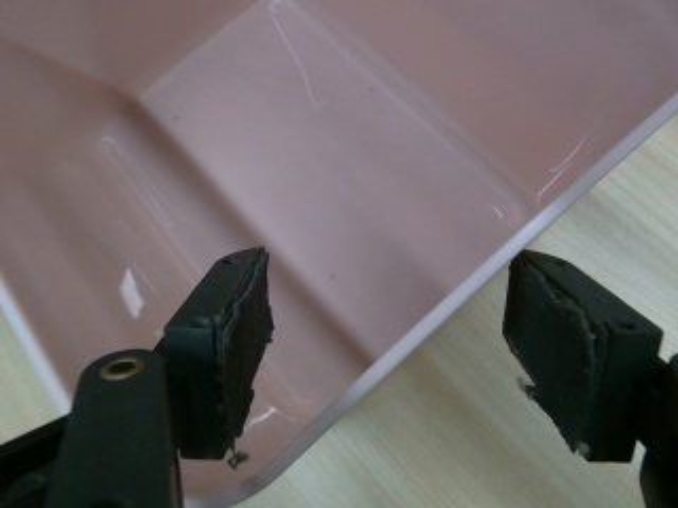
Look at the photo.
In terms of distance from the camera, by what margin does point (304, 244) exceed point (206, 324)? A rough figure will do. 0.15 meters.
What distance is point (541, 149) from the camera at? A rough figure will do. Roughly 0.20 meters.
How far are point (541, 149) and point (119, 369) from each other? A rough figure will do. About 0.19 meters, straight-line.
Estimate the true distance between point (119, 123) and point (64, 134). A rough figure will do. About 0.03 meters, straight-line.
Point (204, 320) is how far from the camera? A rough figure will do. 0.07 meters from the camera.
When you look at this picture and think about how far things are from the camera, which would you say is nearer, point (119, 369) or point (64, 134)? point (119, 369)
the depth at point (119, 123)? A rough figure will do. Its depth is about 0.26 meters.
If you stretched a string from point (304, 244) straight to point (206, 324), how long would it be? A rough figure will do. Around 0.15 meters.
